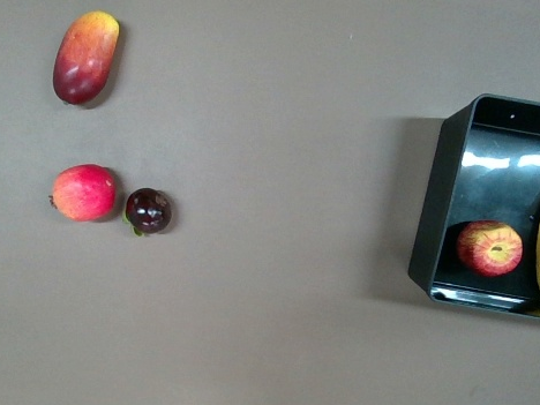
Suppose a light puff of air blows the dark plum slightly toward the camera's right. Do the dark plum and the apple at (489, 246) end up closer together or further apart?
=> closer together
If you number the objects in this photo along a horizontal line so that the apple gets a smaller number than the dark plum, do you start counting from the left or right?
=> right
